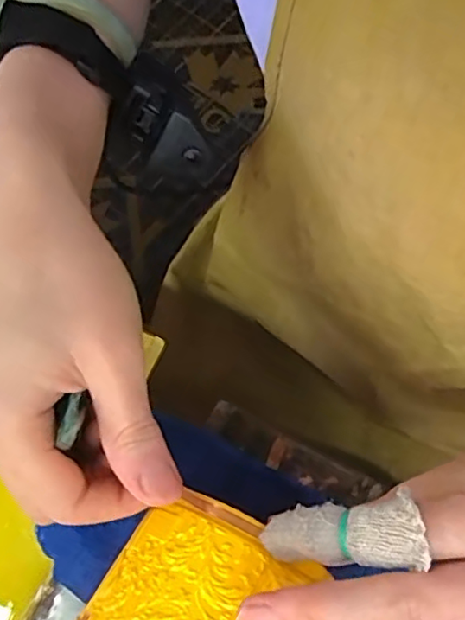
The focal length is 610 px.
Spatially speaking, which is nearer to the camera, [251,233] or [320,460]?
[320,460]

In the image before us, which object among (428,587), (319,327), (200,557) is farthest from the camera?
(319,327)

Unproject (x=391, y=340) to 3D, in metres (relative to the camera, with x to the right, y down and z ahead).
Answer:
(0.083, 0.017, 0.312)

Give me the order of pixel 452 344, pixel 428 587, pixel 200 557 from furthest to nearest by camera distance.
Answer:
pixel 452 344 → pixel 200 557 → pixel 428 587

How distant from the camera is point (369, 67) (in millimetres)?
208

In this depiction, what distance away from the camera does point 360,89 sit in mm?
214

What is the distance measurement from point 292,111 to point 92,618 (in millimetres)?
218

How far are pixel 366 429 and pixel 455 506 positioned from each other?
29.2 cm

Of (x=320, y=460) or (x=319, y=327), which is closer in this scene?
(x=320, y=460)

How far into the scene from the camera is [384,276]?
0.867ft

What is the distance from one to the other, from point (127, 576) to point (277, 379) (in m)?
0.29

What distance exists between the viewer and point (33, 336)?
0.716 feet

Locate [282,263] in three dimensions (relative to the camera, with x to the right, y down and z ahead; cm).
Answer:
(3.0, -2.5, 36.2)

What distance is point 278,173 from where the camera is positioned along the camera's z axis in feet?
1.08

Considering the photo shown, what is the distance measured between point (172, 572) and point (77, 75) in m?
0.22

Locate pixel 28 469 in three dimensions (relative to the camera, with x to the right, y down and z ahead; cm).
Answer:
(-7.4, 5.9, 22.1)

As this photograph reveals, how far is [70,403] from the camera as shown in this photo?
22.6 cm

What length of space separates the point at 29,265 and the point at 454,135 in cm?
14.8

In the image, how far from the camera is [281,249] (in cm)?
35.5

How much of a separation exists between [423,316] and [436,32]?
121 millimetres

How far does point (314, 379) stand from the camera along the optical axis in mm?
501

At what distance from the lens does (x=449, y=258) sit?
0.725 feet
